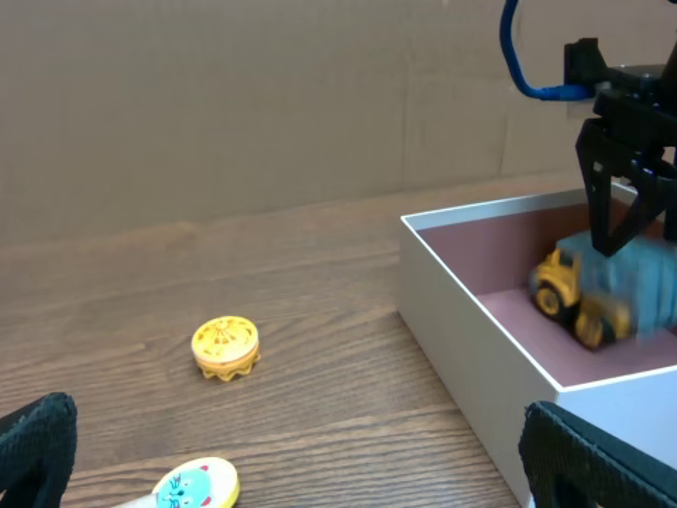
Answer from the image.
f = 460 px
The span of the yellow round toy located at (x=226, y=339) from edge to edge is 49 mm.
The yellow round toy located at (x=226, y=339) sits 348 mm from the camera.
